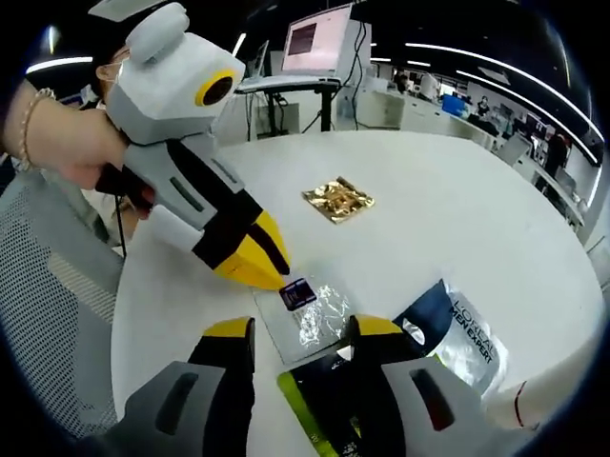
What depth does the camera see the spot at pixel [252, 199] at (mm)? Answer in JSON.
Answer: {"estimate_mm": 150}
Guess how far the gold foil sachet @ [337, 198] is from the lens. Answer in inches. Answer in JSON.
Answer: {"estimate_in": 9.0}
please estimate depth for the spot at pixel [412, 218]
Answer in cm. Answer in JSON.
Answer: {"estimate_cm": 20.6}
